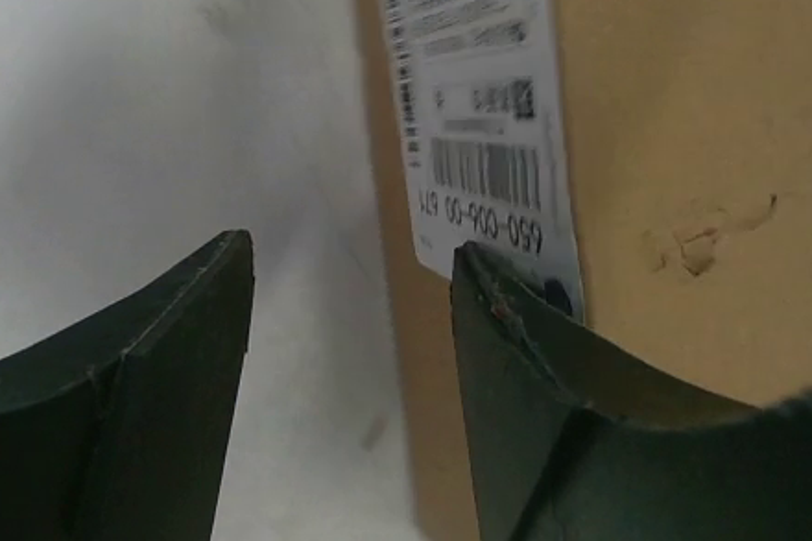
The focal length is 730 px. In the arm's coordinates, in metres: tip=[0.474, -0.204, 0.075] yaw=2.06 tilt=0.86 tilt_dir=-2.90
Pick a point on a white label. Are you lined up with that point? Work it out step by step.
White label: at (482, 76)
Going straight down, the gripper lands at: (306, 222)
Offset right in the image: about 0.018 m
Offset up in the image: about 0.036 m
Image right, in the arm's axes = (cos(yaw), sin(yaw)) = (cos(2.06), sin(2.06)) = (-0.470, 0.883)
Image up, in the arm's axes = (-sin(yaw), cos(yaw)) = (-0.883, -0.470)
Move = offset right * image right + offset up * image up = 0.018 * (-0.470, 0.883) + 0.036 * (-0.883, -0.470) = (-0.040, -0.001) m
Target = tip + move = (0.474, -0.204) + (-0.040, -0.001) = (0.434, -0.205) m
Distance to move = sqrt((-0.040)^2 + (-0.001)^2) = 0.040 m
Lined up (within 0.02 m)? 0.040 >= 0.02, so no
